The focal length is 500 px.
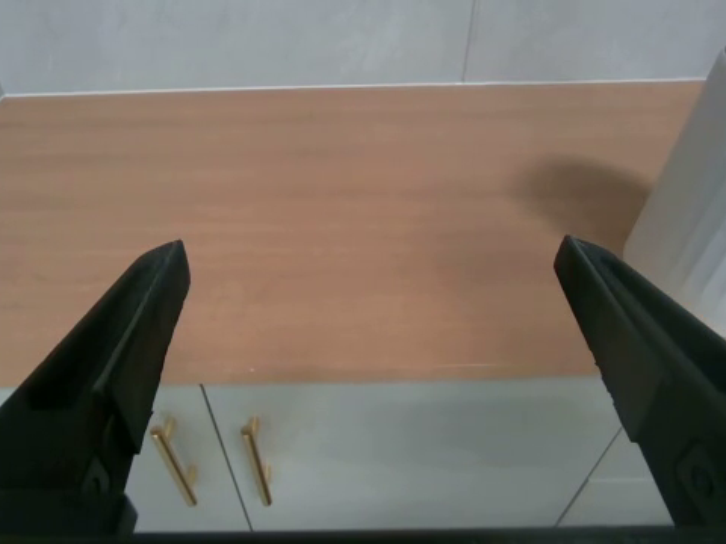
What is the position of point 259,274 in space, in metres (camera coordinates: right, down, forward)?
(-0.101, 0.002, 0.471)

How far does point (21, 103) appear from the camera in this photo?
2.574 feet

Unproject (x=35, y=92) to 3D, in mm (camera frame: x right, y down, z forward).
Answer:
(-569, -312, 812)

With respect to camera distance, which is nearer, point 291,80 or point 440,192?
point 440,192

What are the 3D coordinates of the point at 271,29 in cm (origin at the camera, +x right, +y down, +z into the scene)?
(-14.7, -39.0, 77.3)

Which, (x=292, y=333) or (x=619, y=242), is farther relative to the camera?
(x=619, y=242)

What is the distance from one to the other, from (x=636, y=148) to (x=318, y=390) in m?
0.57

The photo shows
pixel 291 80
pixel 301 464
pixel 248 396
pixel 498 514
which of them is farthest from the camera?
pixel 291 80

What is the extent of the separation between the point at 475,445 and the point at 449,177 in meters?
0.32

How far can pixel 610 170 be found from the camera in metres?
0.65

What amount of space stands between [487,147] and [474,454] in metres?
0.41

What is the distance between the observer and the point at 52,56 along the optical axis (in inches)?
30.51

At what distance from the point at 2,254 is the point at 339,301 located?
14.24 inches

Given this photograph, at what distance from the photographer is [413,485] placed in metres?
0.57

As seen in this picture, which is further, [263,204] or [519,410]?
[263,204]

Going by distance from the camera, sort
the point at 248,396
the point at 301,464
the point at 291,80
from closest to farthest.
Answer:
the point at 248,396 < the point at 301,464 < the point at 291,80

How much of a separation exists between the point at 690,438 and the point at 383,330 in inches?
13.45

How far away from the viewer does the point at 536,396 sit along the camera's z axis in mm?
438

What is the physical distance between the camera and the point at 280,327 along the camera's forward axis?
0.42 m

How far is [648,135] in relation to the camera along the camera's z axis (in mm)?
727

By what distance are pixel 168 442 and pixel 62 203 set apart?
319 millimetres

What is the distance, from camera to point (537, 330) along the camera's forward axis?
1.392ft

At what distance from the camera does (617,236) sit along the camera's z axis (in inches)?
20.95
